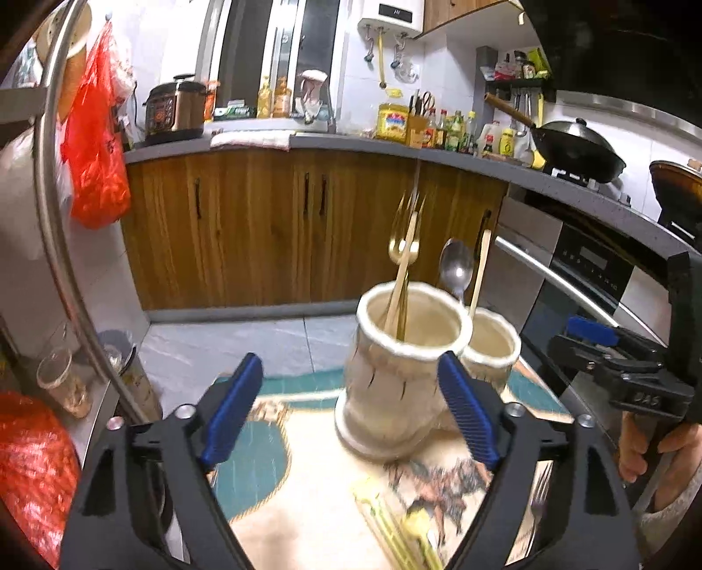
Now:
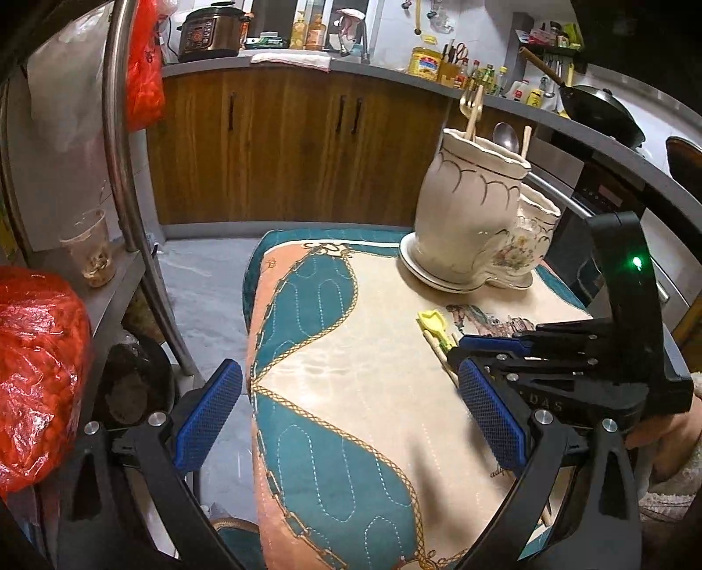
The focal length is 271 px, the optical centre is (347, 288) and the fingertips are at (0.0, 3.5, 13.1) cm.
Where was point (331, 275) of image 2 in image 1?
[266, 445]
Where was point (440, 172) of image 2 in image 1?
[353, 361]
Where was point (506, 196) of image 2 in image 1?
[432, 387]
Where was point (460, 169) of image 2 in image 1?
[373, 366]
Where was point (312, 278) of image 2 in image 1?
[248, 448]
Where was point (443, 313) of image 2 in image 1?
[378, 475]
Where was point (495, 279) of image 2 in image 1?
[441, 427]
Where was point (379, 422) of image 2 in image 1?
out of view
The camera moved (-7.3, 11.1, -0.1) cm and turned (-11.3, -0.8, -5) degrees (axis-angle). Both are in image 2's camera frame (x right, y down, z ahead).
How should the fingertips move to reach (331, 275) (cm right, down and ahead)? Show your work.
In image 1: (266, 445)
Lens distortion: too large to triangulate
Estimated depth ≈ 25.5 cm
Right of the camera = (x - centre x) × depth / focal length = (331 - 347) × 25.5 / 271 = -1.5 cm
Down from the camera = (y - centre y) × depth / focal length = (275 - 288) × 25.5 / 271 = -1.2 cm
Offset = (right, down, depth) - fingertips = (-1.5, -1.2, 25.5) - (0.0, 3.5, 13.1) = (-1.5, -4.7, 12.4) cm
Between the fingers? no
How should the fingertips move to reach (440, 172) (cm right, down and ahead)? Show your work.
In image 1: (353, 361)
Lens distortion: too large to triangulate
Estimated depth ≈ 20.3 cm
Right of the camera ≈ 7.8 cm
Down from the camera ≈ -9.8 cm
Offset = (right, down, depth) - fingertips = (7.8, -9.8, 20.3) - (0.0, 3.5, 13.1) = (7.8, -13.3, 7.2) cm
Between the fingers? no
